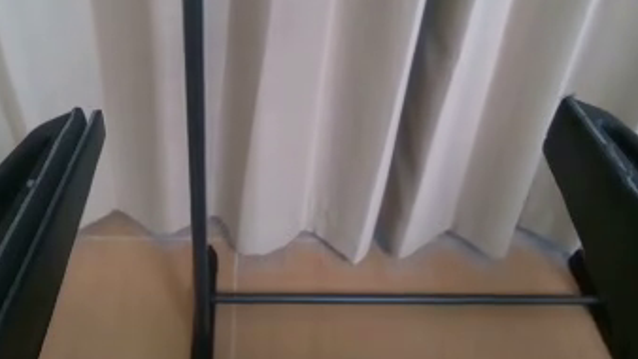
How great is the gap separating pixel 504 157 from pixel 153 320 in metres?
0.684

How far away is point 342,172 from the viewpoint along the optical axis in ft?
3.614

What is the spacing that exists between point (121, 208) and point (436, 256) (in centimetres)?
63.3

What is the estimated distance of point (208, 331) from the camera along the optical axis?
1.041 meters

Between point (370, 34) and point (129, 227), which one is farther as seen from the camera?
point (129, 227)

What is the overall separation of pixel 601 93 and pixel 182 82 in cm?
69.5

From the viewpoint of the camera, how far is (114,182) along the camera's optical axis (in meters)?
1.143

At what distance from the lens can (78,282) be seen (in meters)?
1.148

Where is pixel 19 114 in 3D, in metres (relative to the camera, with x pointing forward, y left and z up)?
(0.953, 0.479, 0.105)

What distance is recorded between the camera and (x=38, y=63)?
909 mm

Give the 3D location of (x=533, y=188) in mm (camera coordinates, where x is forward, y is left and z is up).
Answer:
(1243, -416, -14)

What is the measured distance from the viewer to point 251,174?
3.391 feet

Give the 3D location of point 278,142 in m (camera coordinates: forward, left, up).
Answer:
(1.014, 0.069, 0.062)

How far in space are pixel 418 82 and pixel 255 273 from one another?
48.7cm

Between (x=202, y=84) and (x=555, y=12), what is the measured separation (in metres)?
0.535

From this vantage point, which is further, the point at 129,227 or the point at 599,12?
the point at 129,227

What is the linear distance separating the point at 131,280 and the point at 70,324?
0.441ft

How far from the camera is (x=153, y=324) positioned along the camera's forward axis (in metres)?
1.100

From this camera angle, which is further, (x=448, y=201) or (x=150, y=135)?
(x=448, y=201)

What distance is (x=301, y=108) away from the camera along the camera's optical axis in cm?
100.0

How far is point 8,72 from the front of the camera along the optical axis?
890mm
